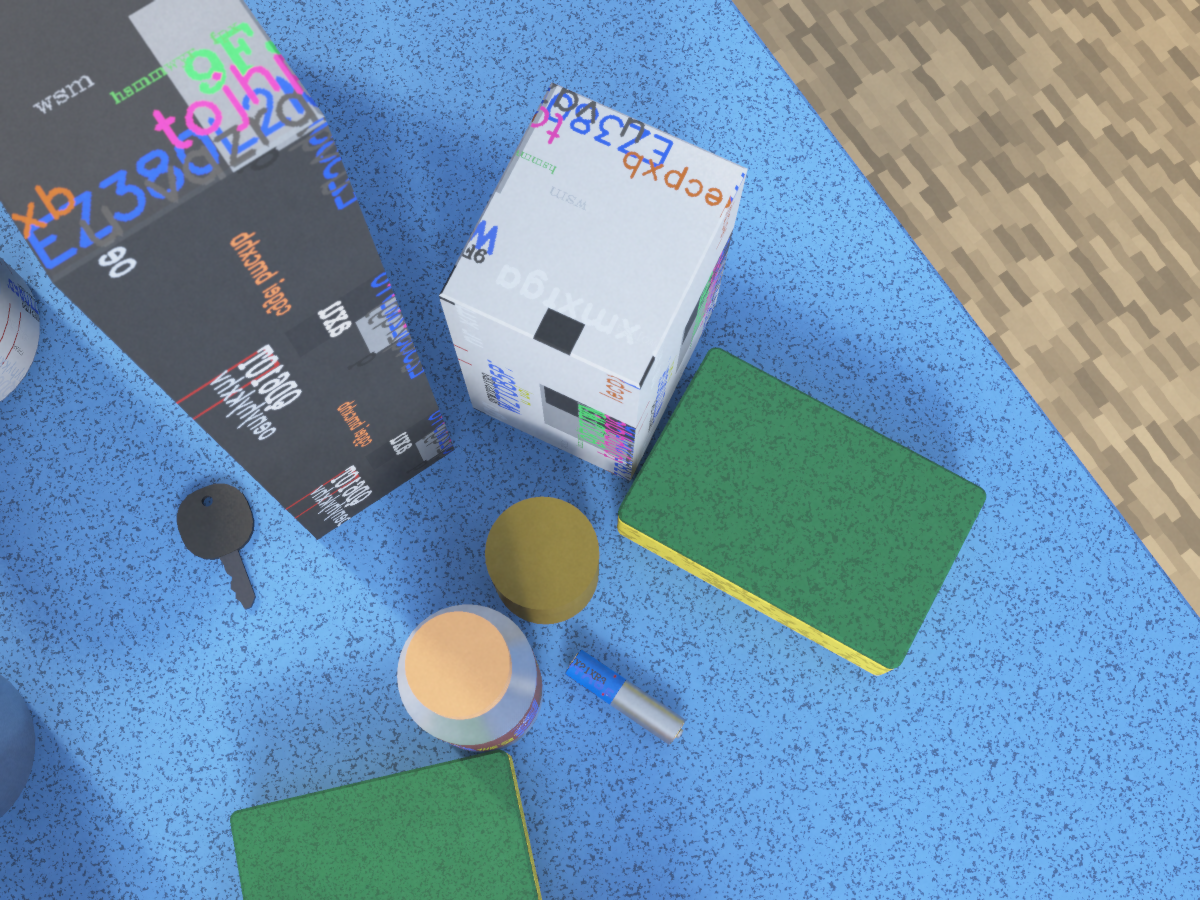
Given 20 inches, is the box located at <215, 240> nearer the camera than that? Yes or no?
Yes.
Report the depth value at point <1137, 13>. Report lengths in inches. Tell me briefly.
The z-distance from the camera to point <1137, 13> is 60.0 inches.
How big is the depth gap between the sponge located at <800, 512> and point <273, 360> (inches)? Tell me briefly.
From the viewpoint, the sponge located at <800, 512> is farther than point <273, 360> by approximately 5.6 inches.
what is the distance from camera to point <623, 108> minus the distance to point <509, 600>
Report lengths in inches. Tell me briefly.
Point <623, 108> sits deeper in the scene than point <509, 600>, by 3.2 inches.
